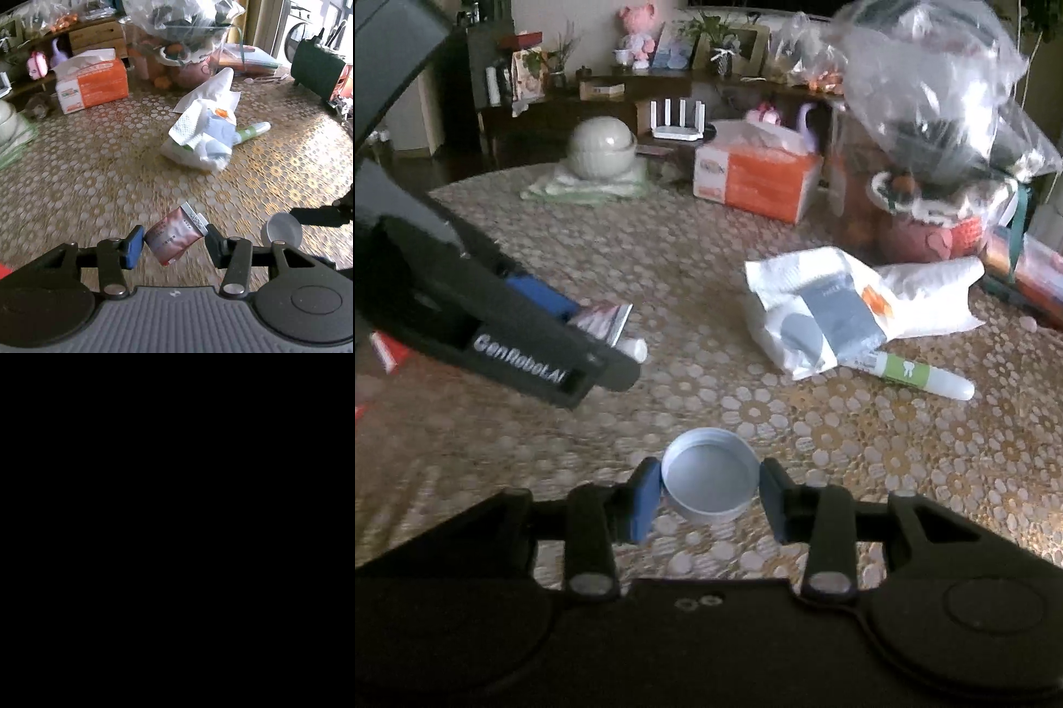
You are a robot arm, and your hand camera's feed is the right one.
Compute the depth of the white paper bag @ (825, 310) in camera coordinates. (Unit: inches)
The camera is 10.4 in from the white paper bag @ (825, 310).
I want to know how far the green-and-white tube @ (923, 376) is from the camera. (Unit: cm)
26.5 cm.
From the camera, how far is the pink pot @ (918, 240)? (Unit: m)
0.348 m.
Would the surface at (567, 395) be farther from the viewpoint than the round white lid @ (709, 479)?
nope
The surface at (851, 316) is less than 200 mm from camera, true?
nope
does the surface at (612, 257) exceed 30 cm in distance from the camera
yep
